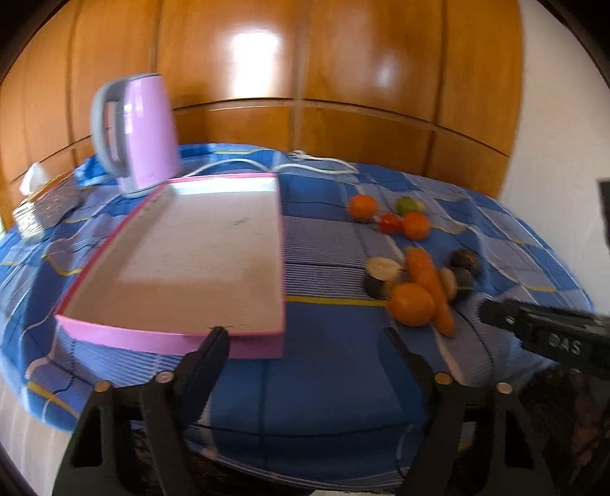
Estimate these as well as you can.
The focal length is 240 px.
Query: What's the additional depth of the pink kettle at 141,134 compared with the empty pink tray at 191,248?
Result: ~62 millimetres
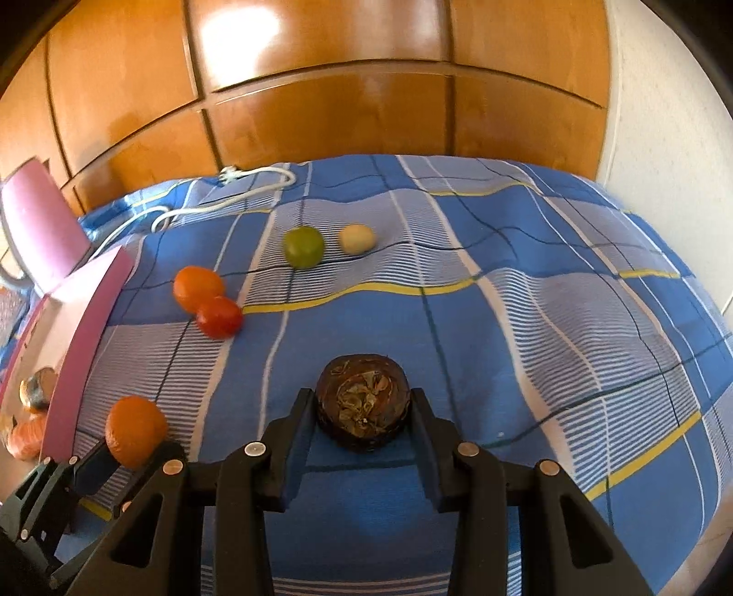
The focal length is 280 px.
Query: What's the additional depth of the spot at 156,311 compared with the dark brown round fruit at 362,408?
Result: ~91 millimetres
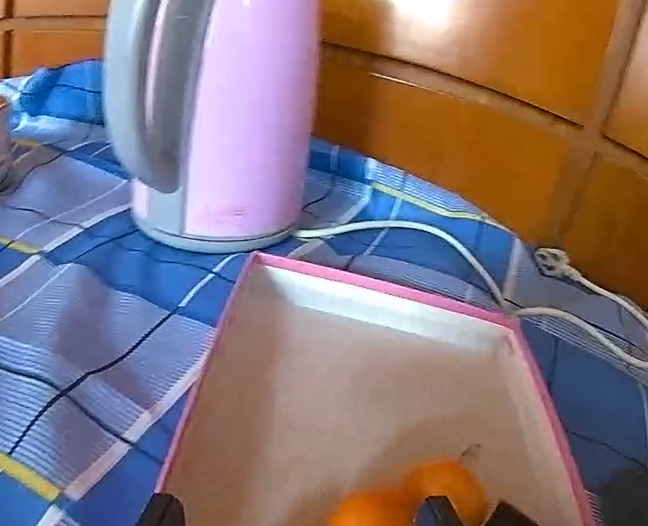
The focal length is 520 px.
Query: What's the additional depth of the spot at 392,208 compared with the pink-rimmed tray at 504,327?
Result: ~203 millimetres
